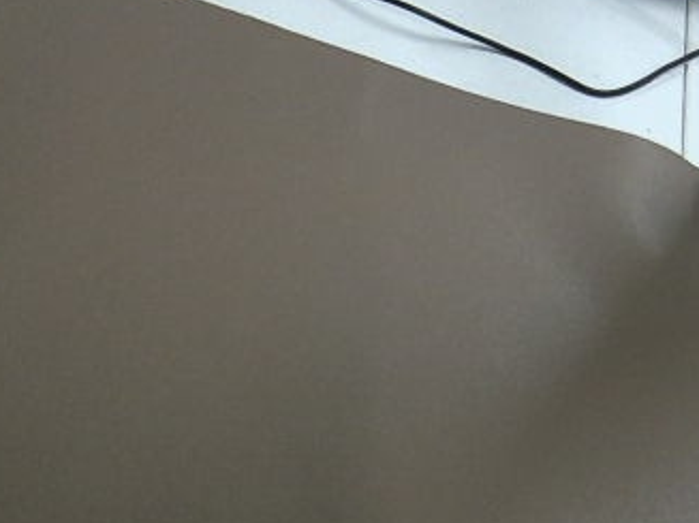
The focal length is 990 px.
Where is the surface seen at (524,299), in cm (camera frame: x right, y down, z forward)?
(5.2, 1.1, 29.4)

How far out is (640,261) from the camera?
1.022 ft

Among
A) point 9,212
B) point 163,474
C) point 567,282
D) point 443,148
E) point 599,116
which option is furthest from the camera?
point 599,116

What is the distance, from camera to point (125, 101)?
30.2cm

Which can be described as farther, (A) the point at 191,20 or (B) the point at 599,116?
(B) the point at 599,116

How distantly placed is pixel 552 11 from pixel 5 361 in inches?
15.44

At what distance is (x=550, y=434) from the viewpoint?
26.9cm

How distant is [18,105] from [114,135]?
2.8 cm

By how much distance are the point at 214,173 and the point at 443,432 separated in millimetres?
101

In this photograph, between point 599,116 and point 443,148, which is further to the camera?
point 599,116

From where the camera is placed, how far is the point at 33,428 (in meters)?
0.239

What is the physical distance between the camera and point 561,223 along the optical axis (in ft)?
1.029

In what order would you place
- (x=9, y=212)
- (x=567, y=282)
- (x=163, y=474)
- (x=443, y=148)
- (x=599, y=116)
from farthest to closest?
(x=599, y=116) > (x=443, y=148) > (x=567, y=282) > (x=9, y=212) > (x=163, y=474)

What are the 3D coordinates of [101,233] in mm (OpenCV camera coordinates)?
(-67, -7, 274)

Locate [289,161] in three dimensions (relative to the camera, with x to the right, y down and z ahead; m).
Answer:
(-0.018, -0.030, 0.303)

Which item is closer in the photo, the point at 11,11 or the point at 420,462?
the point at 420,462

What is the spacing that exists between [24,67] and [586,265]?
0.584ft

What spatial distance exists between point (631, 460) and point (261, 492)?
0.340 feet

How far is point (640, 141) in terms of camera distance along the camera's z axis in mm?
341

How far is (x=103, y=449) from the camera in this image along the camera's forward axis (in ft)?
0.788

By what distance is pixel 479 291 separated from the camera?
0.291 metres

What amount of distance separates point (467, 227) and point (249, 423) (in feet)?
0.314

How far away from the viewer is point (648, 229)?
1.049ft
